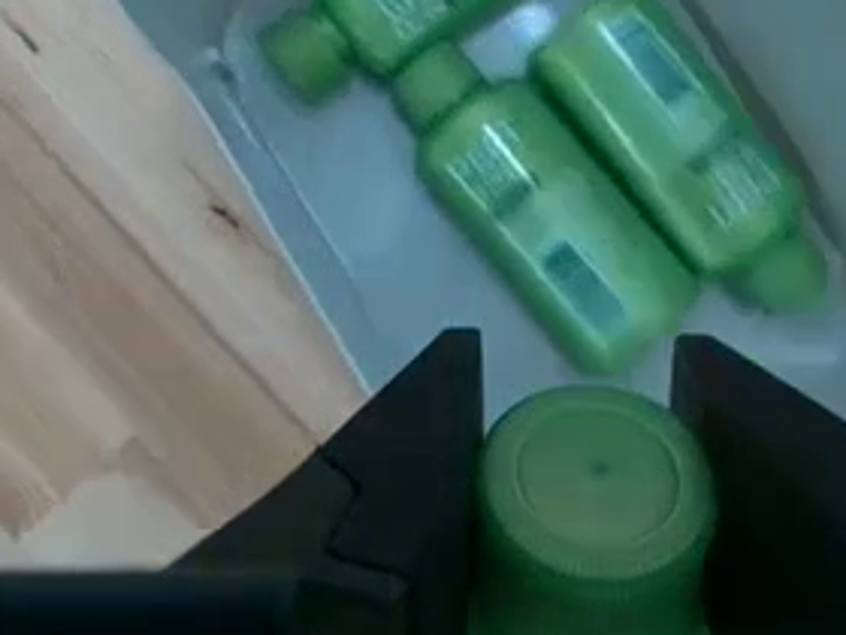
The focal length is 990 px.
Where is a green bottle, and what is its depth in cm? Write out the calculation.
Pixel: (581, 563)
Opposite edges: (478, 566), (702, 566)
Size in the image = 702 − 478 = 224 px
True size ≈ 1.9 cm
Distance = focal length × true size / size in the image = 990 × 1.9 / 224 = 8.4 cm
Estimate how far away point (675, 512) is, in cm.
8.3
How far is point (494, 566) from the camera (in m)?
0.08
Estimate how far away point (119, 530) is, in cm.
27.2
